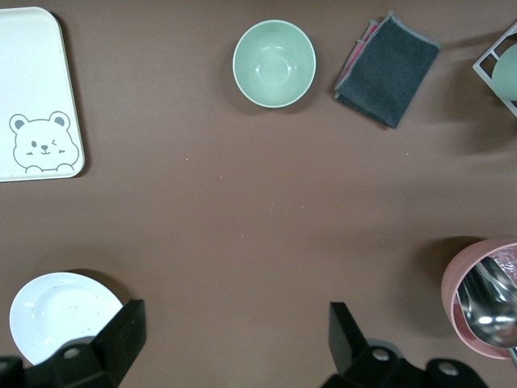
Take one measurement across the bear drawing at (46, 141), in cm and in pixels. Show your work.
True size ≈ 10.0 cm
Edge pixels: (16, 144), (72, 140)
Size in the image = √((72 − 16)² + (144 − 140)²) = 56 px
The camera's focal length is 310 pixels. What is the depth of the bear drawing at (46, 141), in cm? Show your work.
Depth = focal length × true size / size in the image = 310 × 10.0 / 56 = 55.4 cm
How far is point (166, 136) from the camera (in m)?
0.529
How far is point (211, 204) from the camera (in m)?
0.552
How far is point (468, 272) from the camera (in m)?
0.515
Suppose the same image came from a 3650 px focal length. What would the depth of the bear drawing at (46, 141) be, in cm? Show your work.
Depth = focal length × true size / size in the image = 3650 × 10.0 / 56 = 651.8 cm
